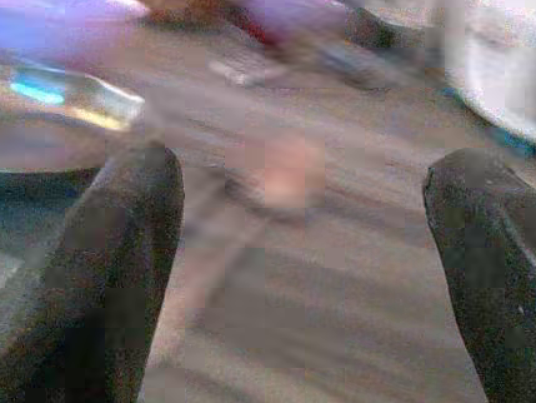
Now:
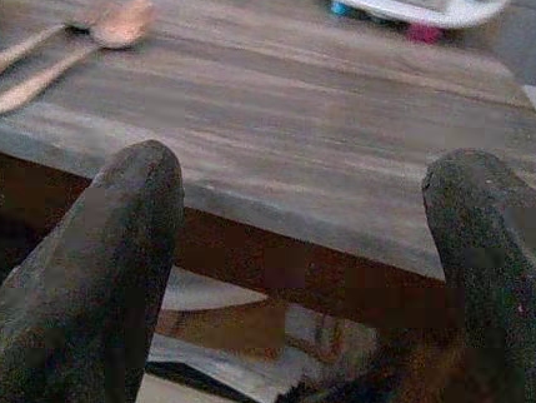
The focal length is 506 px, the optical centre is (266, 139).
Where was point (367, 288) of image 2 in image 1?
out of view
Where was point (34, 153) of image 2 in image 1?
out of view
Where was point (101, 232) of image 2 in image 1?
on the gripper
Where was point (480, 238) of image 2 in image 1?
on the gripper
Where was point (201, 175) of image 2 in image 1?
out of view
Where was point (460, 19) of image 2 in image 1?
out of view
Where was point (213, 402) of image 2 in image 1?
out of view
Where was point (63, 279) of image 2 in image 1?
on the gripper
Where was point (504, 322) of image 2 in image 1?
on the gripper
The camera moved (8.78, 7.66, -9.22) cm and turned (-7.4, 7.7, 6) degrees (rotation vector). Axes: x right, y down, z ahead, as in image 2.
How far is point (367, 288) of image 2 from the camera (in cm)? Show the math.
In image 1: out of view, so can't triangulate
Estimated depth ≈ 27.6 cm
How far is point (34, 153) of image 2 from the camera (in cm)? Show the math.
In image 1: out of view, so can't triangulate
Estimated depth ≈ 26.9 cm
